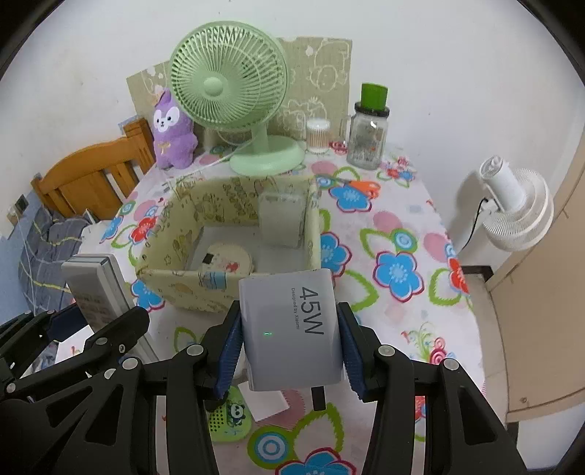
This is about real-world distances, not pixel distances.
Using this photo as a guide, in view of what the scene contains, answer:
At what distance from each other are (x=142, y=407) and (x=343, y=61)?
609 millimetres

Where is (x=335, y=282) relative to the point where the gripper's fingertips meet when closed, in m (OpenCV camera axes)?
(0.059, 0.008, 0.167)

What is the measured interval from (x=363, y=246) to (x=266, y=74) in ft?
0.981

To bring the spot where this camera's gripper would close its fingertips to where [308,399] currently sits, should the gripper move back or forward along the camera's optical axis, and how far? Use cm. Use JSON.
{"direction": "forward", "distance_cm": 7.9}

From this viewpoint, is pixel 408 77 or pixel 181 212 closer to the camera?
pixel 181 212

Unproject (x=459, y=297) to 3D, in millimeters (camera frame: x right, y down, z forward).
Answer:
(254, 72, 264)

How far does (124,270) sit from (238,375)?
280mm

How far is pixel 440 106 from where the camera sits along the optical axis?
0.412 m

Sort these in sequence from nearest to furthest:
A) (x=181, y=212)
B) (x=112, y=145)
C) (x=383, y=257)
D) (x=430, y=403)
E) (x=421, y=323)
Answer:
(x=430, y=403) → (x=421, y=323) → (x=181, y=212) → (x=383, y=257) → (x=112, y=145)

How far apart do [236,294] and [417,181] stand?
44.8 cm

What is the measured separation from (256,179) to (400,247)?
0.781 feet

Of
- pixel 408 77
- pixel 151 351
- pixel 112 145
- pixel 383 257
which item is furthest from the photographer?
pixel 112 145

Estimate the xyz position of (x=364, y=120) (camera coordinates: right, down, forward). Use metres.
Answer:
(0.143, -0.254, 0.370)

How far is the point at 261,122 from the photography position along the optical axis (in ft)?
1.145

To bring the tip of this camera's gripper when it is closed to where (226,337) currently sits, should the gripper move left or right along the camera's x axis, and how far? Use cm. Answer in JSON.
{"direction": "left", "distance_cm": 2.7}

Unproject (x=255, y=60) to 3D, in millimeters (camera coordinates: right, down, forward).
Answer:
(-51, -266, 230)

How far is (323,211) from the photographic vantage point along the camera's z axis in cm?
37.9

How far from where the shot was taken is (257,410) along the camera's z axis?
7.25 inches

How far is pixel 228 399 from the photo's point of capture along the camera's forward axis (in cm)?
20.3

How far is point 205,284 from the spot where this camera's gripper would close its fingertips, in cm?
10.7

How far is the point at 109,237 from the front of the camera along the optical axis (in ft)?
1.232

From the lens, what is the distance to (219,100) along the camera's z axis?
0.286 m

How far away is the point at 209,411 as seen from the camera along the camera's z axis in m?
0.190

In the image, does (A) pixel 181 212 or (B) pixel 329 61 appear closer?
(A) pixel 181 212

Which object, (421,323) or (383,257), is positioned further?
(383,257)

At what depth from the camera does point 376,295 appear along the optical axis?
0.280 m

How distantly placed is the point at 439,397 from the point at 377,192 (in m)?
0.409
